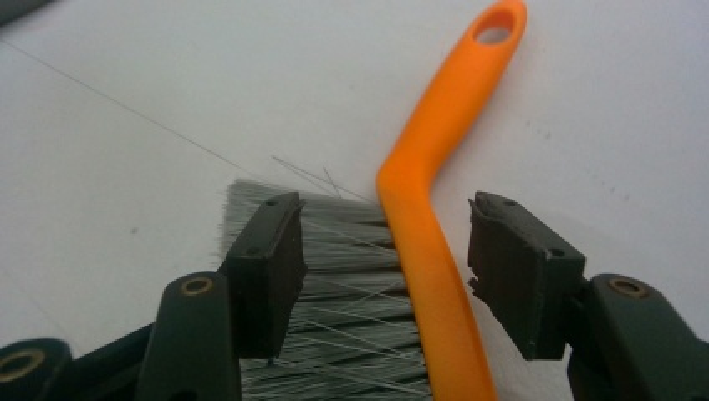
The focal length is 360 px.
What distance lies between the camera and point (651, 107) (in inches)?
5.61

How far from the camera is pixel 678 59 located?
0.150 meters

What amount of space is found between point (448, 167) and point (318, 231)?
0.194 feet

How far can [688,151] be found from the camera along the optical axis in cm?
13.2

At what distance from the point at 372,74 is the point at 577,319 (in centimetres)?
14.2

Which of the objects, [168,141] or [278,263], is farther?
[168,141]

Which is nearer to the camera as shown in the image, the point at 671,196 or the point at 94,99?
the point at 671,196

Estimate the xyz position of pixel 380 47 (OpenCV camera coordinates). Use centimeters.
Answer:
(1.3, -7.7, 18.3)

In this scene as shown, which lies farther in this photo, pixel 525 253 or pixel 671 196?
pixel 671 196

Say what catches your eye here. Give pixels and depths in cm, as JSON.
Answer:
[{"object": "orange handle", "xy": [410, 197], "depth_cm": 12.6}]

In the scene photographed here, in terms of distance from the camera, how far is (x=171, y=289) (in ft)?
0.212

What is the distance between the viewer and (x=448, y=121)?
5.71 inches

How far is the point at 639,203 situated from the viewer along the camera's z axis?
127 millimetres

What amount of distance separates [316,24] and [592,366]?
19.7 cm

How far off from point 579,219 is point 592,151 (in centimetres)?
3.0

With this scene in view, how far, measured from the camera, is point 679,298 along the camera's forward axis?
11.2cm

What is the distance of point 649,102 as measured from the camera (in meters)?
0.144

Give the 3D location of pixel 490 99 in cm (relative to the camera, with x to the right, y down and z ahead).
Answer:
(5.9, -4.4, 15.7)
